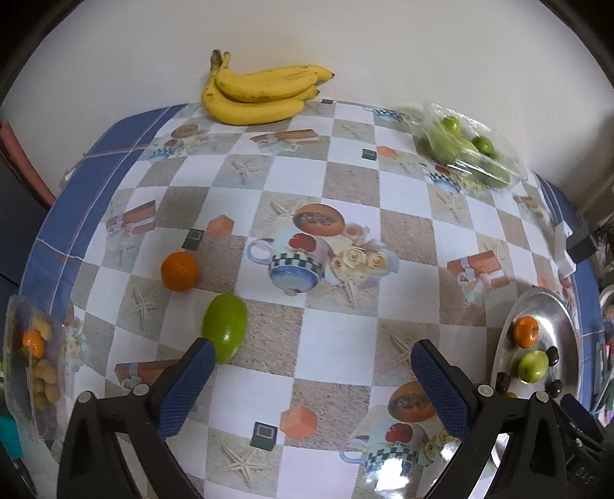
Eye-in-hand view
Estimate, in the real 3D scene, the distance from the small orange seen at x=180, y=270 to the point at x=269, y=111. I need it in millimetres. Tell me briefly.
Around 268 mm.

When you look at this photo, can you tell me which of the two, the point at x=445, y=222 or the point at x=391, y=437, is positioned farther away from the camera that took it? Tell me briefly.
The point at x=445, y=222 is deeper.

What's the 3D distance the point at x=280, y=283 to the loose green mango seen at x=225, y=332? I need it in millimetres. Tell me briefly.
About 70 mm, straight-line.

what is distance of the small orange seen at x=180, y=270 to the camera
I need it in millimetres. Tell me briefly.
186 mm, roughly.

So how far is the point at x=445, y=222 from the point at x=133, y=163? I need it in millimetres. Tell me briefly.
approx 478 mm

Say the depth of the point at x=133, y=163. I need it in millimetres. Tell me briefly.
283 mm, roughly.

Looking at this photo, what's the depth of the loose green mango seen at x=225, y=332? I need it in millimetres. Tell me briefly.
The loose green mango seen at x=225, y=332 sits about 166 mm away.

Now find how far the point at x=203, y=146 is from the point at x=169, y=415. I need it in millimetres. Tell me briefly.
The distance is about 347 mm.

